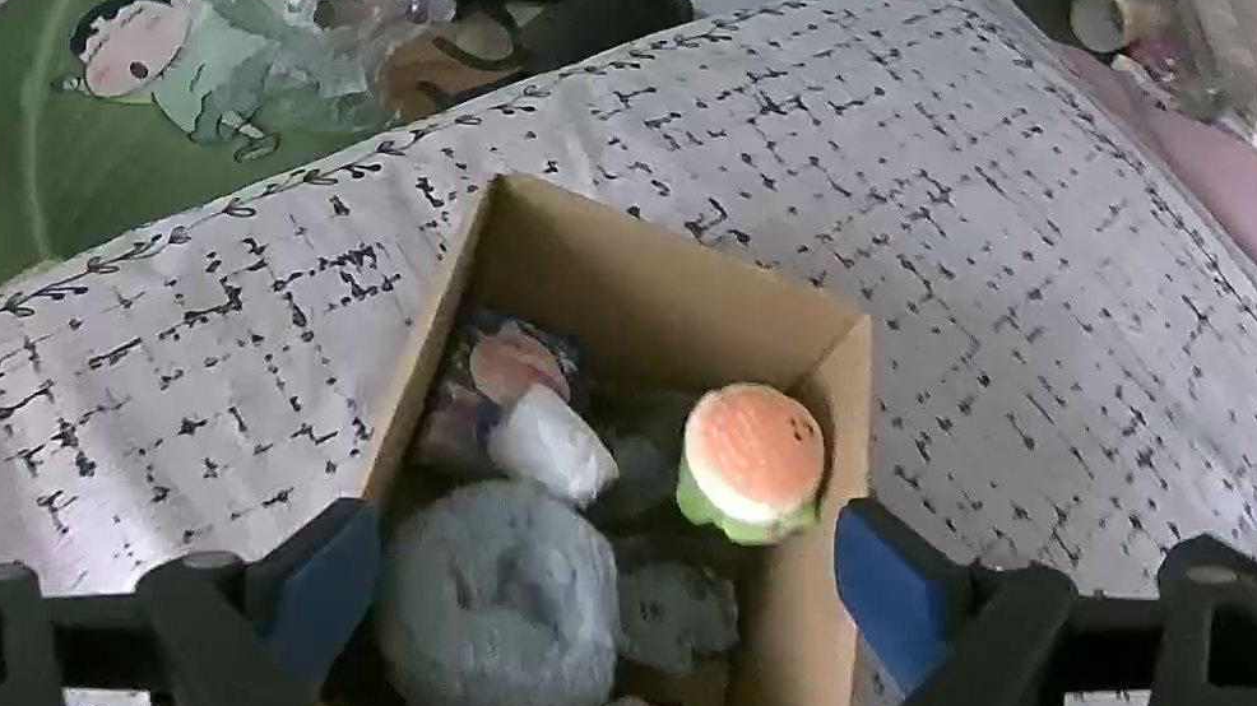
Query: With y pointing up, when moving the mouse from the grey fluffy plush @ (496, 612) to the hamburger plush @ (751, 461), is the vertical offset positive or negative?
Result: positive
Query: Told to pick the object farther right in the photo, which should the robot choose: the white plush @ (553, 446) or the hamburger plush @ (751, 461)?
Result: the hamburger plush
